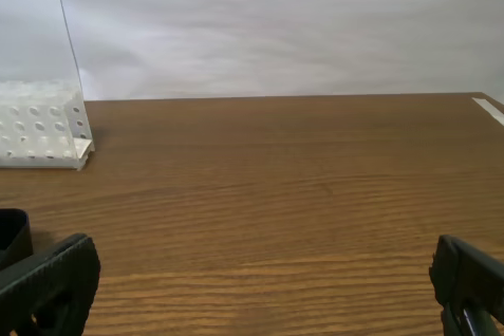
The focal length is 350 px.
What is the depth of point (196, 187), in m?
0.405
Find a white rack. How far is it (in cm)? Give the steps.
Position in the image: (3, 124)
Edge pixels: (10, 81), (10, 166)
Size in the image = 166 − 81 = 85 px
True size ≈ 10.5 cm
Depth = focal length × true size ÷ size in the image = 350 × 10.5 ÷ 85 = 43.2 cm
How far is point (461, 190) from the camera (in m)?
0.418
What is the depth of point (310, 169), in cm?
44.5
